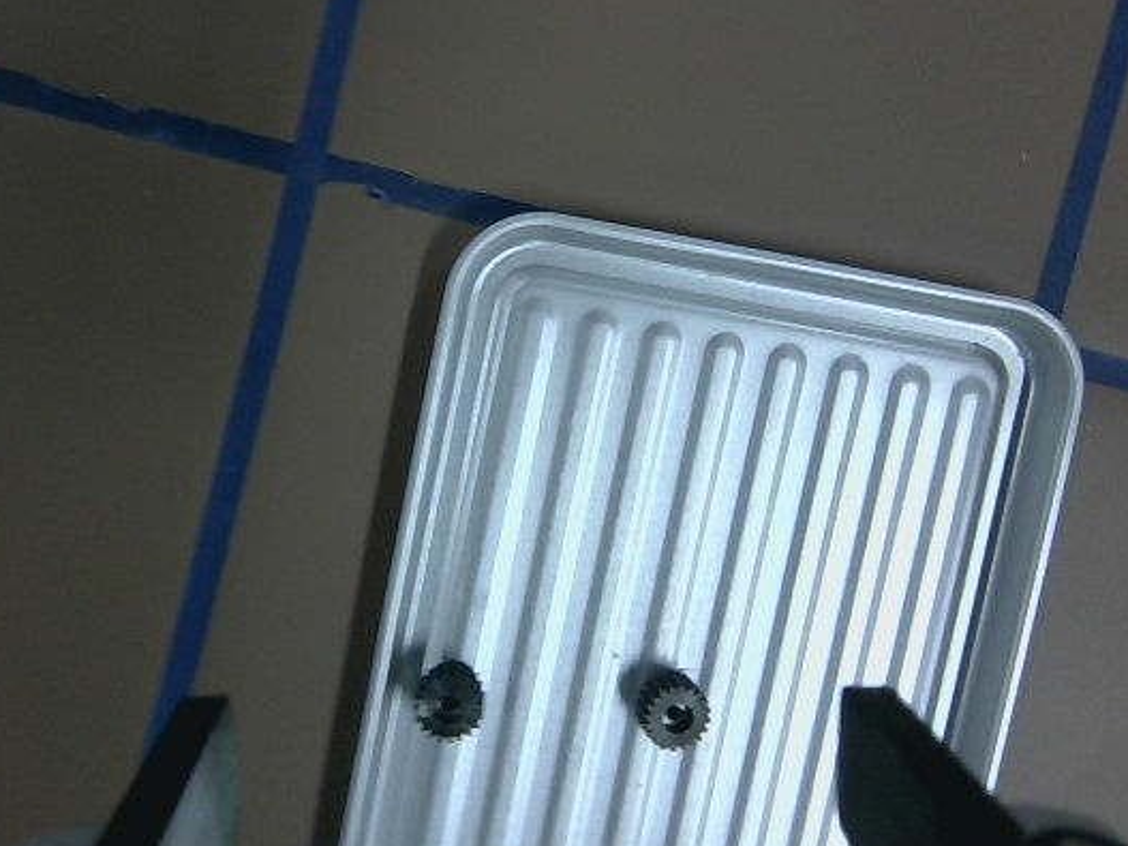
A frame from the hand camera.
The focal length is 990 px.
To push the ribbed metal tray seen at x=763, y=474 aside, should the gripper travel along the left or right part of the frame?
right
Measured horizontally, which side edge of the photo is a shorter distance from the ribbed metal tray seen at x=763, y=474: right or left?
right
